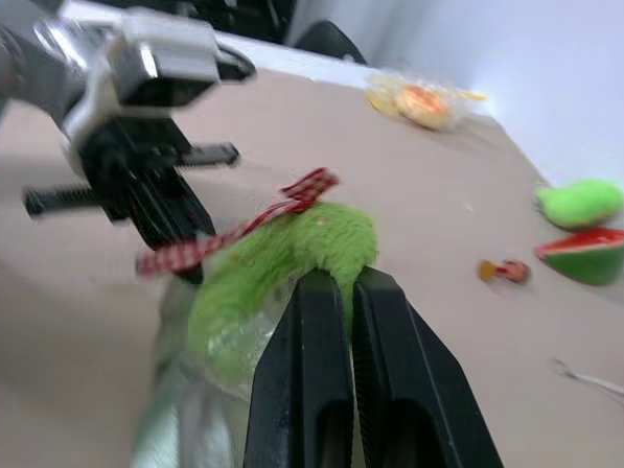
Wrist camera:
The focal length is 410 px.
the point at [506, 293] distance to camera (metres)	0.478
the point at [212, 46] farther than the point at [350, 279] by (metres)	0.110
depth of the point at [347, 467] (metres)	0.064
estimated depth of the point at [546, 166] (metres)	0.740
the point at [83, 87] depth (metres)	0.235
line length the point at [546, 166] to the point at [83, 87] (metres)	0.746
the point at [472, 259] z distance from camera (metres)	0.503
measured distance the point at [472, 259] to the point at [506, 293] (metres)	0.053
